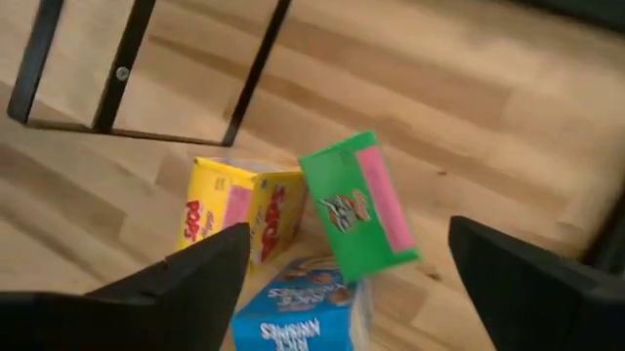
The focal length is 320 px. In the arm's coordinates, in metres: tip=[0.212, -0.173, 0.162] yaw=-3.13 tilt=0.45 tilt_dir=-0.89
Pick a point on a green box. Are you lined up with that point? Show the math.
Green box: pixel (356, 204)
Going straight down, the gripper lands at: (369, 210)
Offset right in the picture ≈ -0.006 m
Offset up in the picture ≈ 0.003 m
Picture right, in the arm's axes = (cos(yaw), sin(yaw)) = (cos(-3.13), sin(-3.13)) = (-1.000, -0.012)
Picture up, in the arm's axes = (-sin(yaw), cos(yaw)) = (0.012, -1.000)
Move = offset right · picture right + offset up · picture up = -0.006 · (-1.000, -0.012) + 0.003 · (0.012, -1.000) = (0.006, -0.003) m
New position = tip + move = (0.212, -0.173) + (0.006, -0.003) = (0.218, -0.176) m
Distance to move = √(0.006² + (-0.003)²) = 0.007 m
Lined up (within 0.02 m)? 0.007 < 0.02, so yes
